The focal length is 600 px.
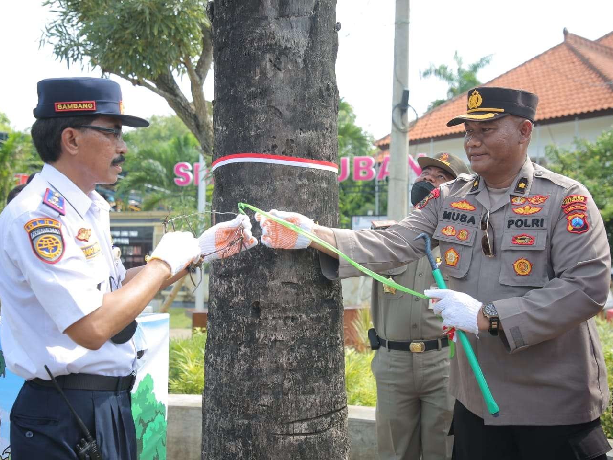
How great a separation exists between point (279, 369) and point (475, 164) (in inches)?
51.5

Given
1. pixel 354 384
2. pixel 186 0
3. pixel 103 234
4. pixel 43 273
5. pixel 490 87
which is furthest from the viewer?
pixel 186 0

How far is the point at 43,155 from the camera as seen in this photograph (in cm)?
211

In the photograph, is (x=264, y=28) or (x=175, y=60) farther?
(x=175, y=60)

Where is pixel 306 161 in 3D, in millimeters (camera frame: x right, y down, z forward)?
(1, -268, 2360)

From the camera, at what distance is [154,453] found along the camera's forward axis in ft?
12.2

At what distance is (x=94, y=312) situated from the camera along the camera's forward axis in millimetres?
1772

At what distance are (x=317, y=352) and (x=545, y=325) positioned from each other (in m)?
0.90

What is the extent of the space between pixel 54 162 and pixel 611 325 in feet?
25.5

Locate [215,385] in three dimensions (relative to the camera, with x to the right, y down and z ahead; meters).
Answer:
(-0.36, 0.61, 2.34)

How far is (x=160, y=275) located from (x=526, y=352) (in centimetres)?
154

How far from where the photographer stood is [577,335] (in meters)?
2.53

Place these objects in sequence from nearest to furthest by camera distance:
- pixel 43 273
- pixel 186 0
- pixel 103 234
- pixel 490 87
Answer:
pixel 43 273, pixel 103 234, pixel 490 87, pixel 186 0

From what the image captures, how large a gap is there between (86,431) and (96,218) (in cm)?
73

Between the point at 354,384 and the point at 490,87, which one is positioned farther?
the point at 354,384

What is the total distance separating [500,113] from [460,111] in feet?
65.9

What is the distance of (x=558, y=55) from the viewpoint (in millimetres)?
22560

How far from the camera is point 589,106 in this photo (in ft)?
59.0

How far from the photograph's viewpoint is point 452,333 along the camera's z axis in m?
2.67

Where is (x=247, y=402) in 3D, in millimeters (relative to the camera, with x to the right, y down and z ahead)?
(-222, 646, 2245)

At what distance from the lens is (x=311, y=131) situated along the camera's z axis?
2376 millimetres

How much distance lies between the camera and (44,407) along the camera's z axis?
1930mm
